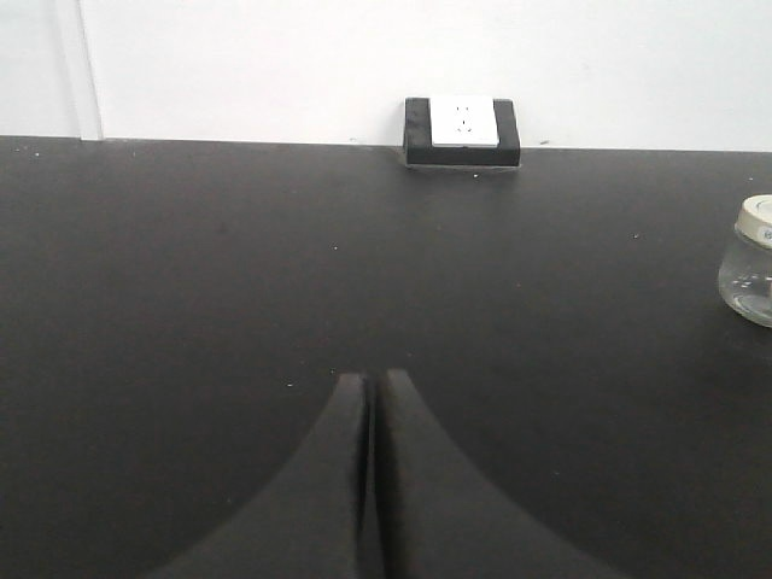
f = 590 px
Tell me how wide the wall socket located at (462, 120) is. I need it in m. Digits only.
0.09

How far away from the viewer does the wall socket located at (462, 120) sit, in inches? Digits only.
31

